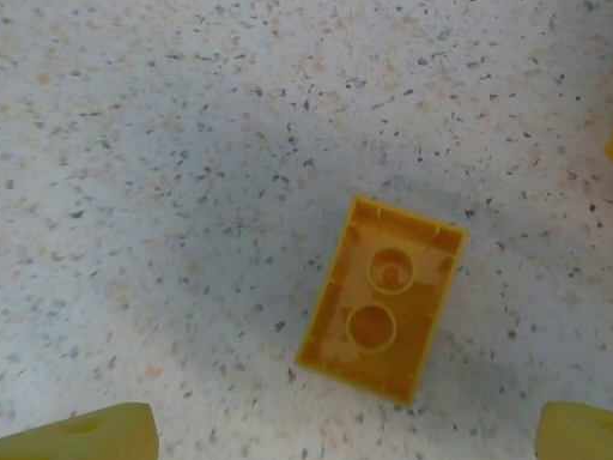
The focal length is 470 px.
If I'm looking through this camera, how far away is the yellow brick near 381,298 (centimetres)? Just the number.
13.1
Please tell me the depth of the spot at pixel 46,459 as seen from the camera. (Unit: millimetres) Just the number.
69
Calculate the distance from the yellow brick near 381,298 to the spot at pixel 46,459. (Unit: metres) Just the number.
0.087
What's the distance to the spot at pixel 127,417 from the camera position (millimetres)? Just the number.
83
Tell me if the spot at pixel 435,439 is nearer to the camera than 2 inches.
No.
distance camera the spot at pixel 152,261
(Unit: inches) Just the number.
6.1
